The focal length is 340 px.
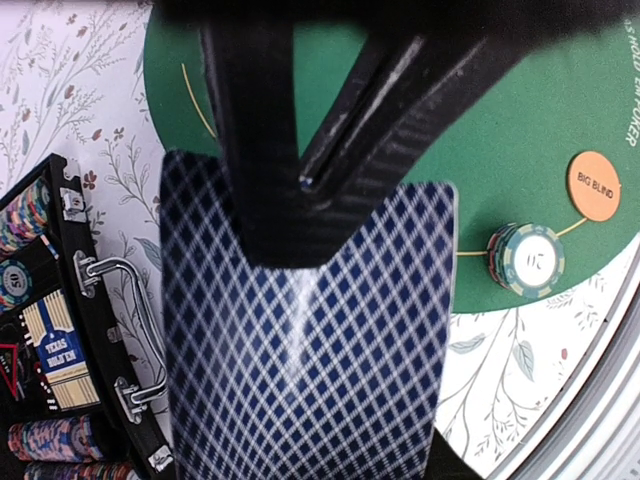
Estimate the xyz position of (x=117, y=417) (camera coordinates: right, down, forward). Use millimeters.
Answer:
(-138, 126, 184)

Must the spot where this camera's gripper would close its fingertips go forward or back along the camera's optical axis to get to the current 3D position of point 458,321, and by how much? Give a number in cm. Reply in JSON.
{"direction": "forward", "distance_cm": 10.0}

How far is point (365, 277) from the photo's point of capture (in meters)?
0.059

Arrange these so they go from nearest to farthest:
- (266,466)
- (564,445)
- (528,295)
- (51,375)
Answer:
(266,466) → (528,295) → (564,445) → (51,375)

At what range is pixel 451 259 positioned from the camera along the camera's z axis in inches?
2.26

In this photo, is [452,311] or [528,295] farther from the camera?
[452,311]

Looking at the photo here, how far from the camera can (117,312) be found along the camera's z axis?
0.737 feet

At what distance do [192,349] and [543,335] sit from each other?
0.722 ft

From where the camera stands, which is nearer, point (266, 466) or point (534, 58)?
point (266, 466)

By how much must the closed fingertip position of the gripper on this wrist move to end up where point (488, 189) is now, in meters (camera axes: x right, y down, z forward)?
(0.106, -0.080, 0.099)

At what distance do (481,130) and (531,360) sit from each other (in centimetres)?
15.5

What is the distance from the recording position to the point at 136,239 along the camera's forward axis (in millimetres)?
225

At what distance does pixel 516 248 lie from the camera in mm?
157

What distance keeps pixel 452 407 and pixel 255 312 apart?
0.193 meters

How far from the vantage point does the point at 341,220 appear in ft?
0.188

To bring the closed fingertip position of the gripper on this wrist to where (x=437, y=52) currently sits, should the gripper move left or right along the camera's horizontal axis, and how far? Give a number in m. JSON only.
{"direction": "right", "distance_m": 0.020}

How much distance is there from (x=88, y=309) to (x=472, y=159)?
0.906 ft

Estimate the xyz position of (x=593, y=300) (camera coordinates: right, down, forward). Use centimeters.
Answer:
(19.2, 4.5, 18.0)

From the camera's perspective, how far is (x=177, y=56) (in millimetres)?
228

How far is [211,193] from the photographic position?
0.054 metres

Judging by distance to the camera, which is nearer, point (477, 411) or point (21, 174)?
point (477, 411)

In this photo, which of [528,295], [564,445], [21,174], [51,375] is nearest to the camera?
[528,295]

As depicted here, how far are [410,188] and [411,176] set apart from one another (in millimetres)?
147

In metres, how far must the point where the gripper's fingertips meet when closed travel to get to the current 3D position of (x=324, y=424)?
0.041

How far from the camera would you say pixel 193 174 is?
0.175ft

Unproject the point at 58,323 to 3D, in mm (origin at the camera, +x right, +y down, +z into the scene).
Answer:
(-196, 67, 201)

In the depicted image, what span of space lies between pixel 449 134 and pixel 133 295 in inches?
9.43
